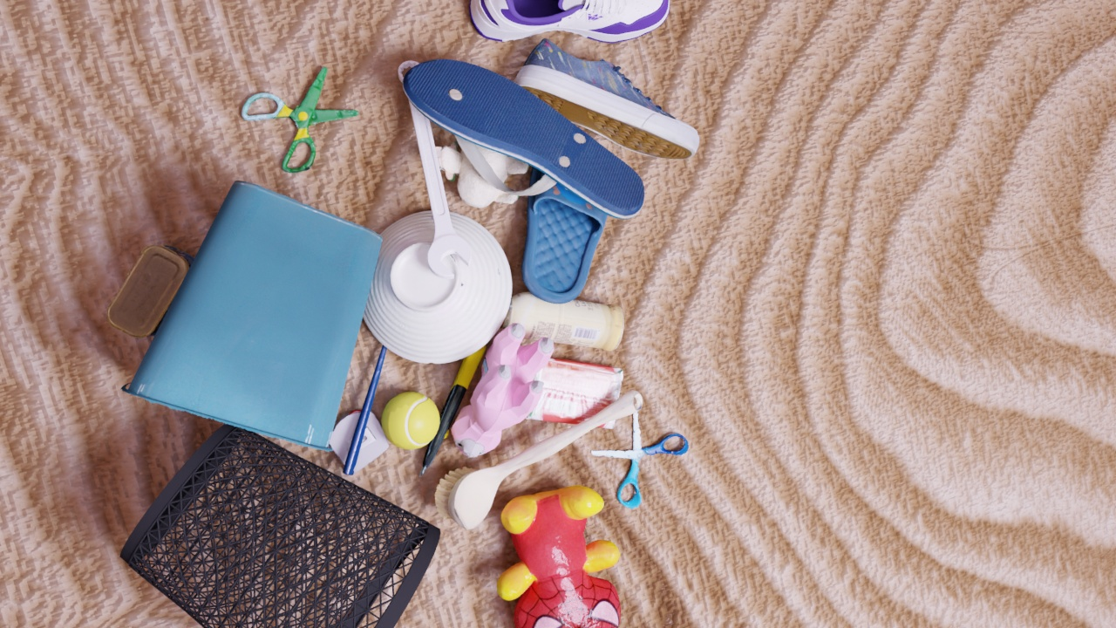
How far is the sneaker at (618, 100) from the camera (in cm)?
94.8
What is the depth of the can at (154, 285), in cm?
83.8
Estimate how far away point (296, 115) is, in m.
0.885
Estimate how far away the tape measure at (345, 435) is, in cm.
91.6
